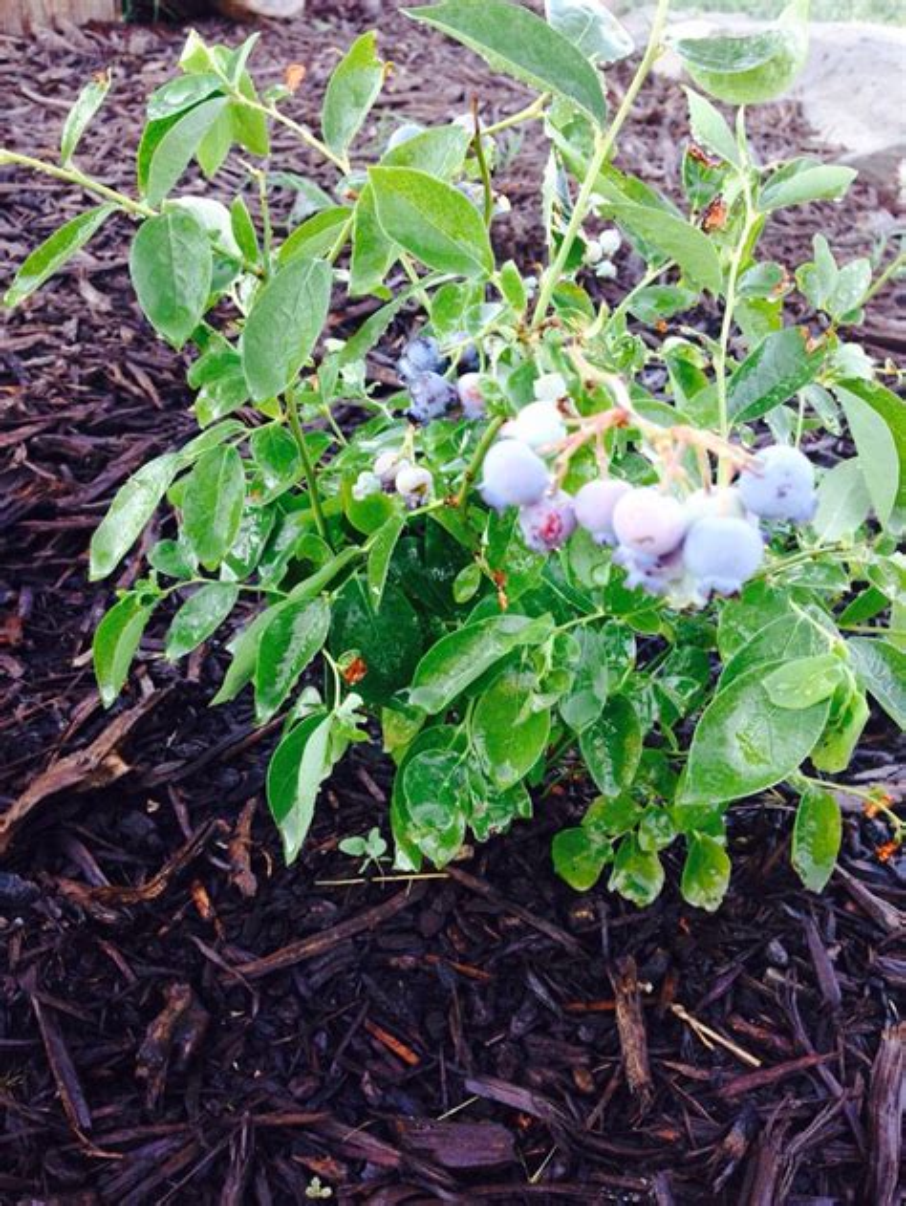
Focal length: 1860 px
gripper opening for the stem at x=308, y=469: 0.3 centimetres.
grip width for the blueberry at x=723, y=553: 1.5 centimetres.
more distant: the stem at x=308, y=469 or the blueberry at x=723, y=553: The stem.
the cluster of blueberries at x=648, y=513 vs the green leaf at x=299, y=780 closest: The cluster of blueberries.
